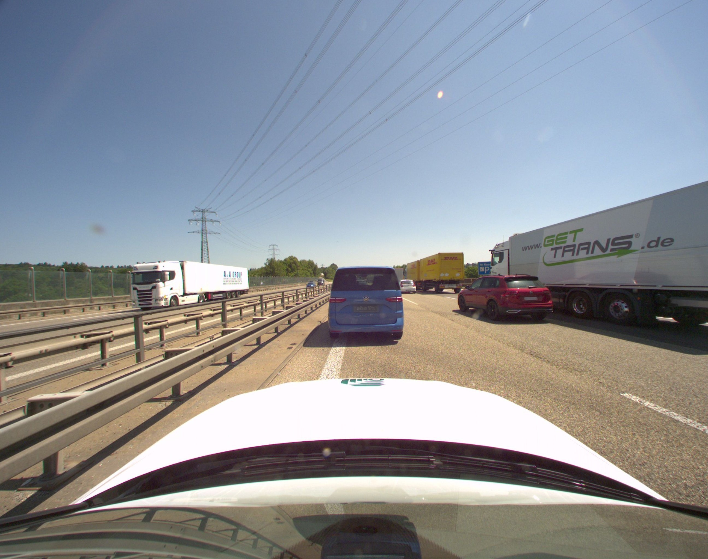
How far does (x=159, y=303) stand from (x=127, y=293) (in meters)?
9.54

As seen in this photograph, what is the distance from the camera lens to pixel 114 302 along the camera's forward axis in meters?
25.6

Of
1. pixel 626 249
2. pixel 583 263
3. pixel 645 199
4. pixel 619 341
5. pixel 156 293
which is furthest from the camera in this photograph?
pixel 156 293

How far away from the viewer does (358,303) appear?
20.4 feet

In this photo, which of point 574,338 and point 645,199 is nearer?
point 574,338

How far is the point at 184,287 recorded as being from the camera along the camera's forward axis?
23.2m

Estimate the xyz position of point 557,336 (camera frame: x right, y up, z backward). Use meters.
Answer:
(4.96, -1.46, -6.62)

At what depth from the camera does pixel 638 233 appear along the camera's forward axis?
7475 mm

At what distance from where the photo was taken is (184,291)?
23.2 m

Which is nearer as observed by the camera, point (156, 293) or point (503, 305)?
point (503, 305)

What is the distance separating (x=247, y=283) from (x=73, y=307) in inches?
673

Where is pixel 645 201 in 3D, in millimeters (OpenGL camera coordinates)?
(7947, 2097, -7348)

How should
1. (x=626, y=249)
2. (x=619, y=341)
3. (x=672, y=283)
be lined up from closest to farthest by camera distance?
(x=619, y=341)
(x=672, y=283)
(x=626, y=249)

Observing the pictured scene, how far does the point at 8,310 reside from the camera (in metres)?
17.8

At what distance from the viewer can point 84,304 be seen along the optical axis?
22.8 m

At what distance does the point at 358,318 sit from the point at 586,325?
7170 mm

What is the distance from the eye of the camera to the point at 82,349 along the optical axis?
464cm

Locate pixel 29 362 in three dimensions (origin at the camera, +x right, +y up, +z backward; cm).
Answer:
(-433, -110, -348)

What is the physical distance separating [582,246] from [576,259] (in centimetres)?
52

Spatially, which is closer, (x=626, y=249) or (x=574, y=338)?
(x=574, y=338)

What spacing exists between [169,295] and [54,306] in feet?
26.5

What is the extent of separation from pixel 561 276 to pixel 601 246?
6.33ft

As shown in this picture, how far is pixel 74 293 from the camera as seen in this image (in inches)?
869
